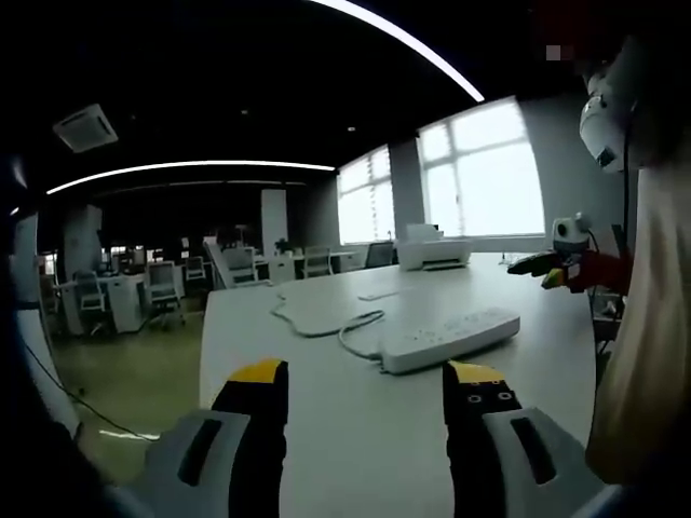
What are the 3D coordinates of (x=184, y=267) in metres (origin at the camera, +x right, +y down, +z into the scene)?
(-3.945, 0.177, 3.912)

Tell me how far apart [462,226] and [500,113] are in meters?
1.653

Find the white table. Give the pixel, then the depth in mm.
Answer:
[357, 432], 159 mm

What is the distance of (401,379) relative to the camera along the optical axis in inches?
9.60

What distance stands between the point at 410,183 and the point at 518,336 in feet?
11.012

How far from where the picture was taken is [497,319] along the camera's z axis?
0.294 m

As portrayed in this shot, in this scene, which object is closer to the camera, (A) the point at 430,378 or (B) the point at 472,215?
(A) the point at 430,378

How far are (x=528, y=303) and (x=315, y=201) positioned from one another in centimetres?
556.3

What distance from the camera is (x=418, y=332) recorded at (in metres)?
0.304

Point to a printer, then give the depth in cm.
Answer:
(434, 256), 125.3 cm

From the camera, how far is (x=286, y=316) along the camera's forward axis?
0.524 m

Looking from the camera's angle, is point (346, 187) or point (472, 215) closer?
point (472, 215)

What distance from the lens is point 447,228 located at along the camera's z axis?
2.999 meters

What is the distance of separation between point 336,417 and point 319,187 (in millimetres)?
5703

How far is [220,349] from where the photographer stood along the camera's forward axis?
1.056 feet

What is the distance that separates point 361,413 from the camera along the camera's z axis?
0.185 m

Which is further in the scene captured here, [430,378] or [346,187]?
[346,187]

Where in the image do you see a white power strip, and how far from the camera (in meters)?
[450, 339], 0.266 meters

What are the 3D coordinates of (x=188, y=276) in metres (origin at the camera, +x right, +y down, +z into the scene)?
(-3.780, 0.385, 3.889)

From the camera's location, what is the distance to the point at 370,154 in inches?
157.97
